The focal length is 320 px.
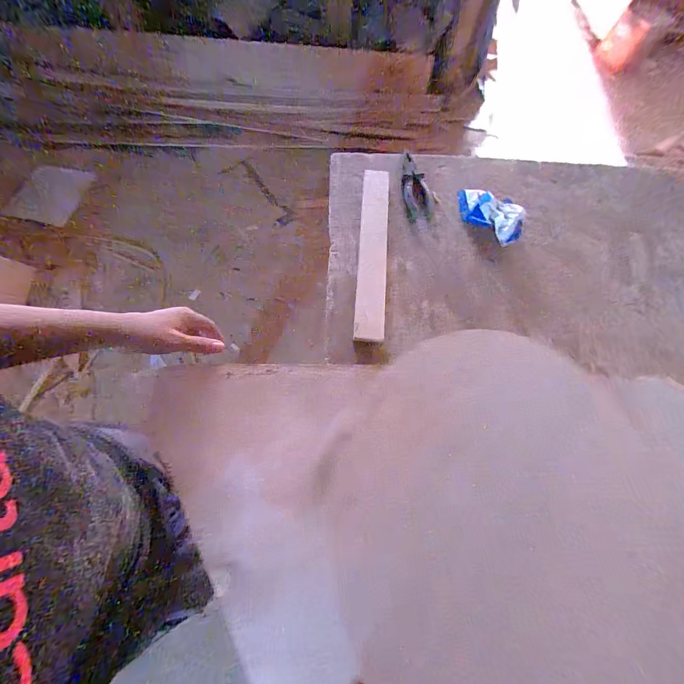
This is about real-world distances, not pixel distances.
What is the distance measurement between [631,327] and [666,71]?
192.5 centimetres

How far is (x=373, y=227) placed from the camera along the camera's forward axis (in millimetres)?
639

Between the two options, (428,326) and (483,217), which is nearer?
(428,326)

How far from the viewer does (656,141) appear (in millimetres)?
1681

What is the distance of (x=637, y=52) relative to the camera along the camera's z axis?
1.575m

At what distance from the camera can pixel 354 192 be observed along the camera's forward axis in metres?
0.673

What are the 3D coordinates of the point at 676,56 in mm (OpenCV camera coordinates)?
(1571, -1345, 1507)

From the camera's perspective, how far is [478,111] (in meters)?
1.728

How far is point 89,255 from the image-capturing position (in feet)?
1.323

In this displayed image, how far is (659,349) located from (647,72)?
1.980 metres

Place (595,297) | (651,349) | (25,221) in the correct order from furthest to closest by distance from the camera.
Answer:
(595,297)
(651,349)
(25,221)

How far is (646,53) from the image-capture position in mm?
1554

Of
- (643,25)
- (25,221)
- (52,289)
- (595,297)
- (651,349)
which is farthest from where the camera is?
(643,25)

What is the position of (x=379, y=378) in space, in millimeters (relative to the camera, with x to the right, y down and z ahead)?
(62, 60, 527)

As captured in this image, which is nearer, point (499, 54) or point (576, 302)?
point (576, 302)

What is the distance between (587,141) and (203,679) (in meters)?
2.595

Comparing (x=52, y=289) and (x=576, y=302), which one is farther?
(x=576, y=302)

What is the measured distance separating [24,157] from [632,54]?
8.240 feet

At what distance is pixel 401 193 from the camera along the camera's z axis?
661 mm

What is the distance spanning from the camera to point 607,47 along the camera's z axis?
5.363 ft

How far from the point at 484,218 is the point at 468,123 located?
57.41 inches

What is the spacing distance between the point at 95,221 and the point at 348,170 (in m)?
0.483

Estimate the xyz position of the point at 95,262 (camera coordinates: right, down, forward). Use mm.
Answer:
(-317, -103, 412)
